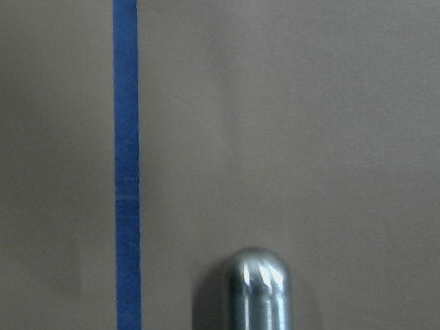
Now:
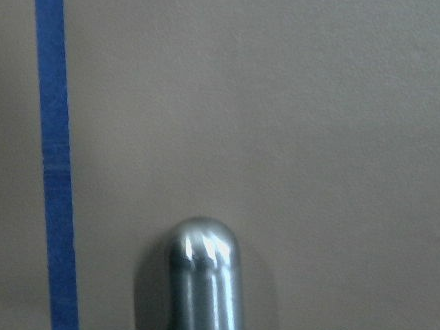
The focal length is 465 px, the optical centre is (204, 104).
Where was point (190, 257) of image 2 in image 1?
[248, 283]
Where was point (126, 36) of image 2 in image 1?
[192, 85]
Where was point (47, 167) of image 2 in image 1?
[118, 197]
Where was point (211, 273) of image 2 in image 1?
[266, 298]
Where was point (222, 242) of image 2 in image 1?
[276, 271]
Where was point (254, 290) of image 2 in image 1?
[300, 314]
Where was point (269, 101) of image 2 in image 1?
[317, 145]
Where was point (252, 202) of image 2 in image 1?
[300, 235]
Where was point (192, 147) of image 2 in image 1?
[247, 184]
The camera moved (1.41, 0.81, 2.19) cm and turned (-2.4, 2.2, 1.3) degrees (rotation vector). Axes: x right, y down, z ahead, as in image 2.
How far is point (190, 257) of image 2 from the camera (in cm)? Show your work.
Match in image 1: (248, 283)
Lens distortion: small
With the camera's turn undone = (248, 283) rotated by (2.4, -2.2, -1.3) degrees = (233, 260)
Shift in x = 233 - 190 = 43 px
Pixels from centre = 233 - 204 = 29 px
Depth = (focal length * move right - pixels from centre * move ahead) / shift = (465 * 1.41 - 29 * 2.19) / 43 = (655.65 - 63.51) / 43 = 592.14 / 43 = 13.8 cm
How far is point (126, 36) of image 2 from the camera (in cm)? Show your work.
Match in image 1: (192, 85)
Lens distortion: small
With the camera's turn undone = (192, 85) rotated by (2.4, -2.2, -1.3) degrees = (173, 66)
Shift in x = 173 - 126 = 47 px
Pixels from centre = 173 - 204 = -31 px
Depth = (focal length * move right - pixels from centre * move ahead) / shift = (465 * 1.41 - (-31) * 2.19) / 47 = (655.65 - (-67.89)) / 47 = 723.54 / 47 = 15.4 cm
